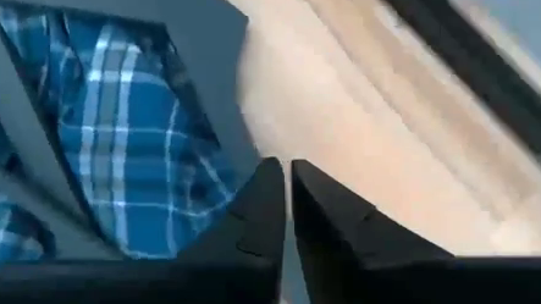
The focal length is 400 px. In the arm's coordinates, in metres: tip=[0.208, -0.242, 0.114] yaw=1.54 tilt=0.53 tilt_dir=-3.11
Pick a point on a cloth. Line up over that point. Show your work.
Cloth: at (150, 169)
Spot straight below the gripper: (277, 178)
Offset right in the image ≈ -0.065 m
Offset up in the image ≈ 0.004 m
Image right, in the arm's axes = (cos(yaw), sin(yaw)) = (cos(1.54), sin(1.54)) = (0.031, 1.000)
Image up, in the arm's axes = (-sin(yaw), cos(yaw)) = (-1.000, 0.031)
Move = offset right × image right + offset up × image up = -0.065 × (0.031, 1.000) + 0.004 × (-1.000, 0.031) = (-0.006, -0.065) m
Target = tip + move = (0.208, -0.242) + (-0.006, -0.065) = (0.202, -0.307) m
Length of the move = √((-0.006)² + (-0.065)²) = 0.065 m
Lined up before moving (within 0.02 m)? 0.065 ≥ 0.02, so no
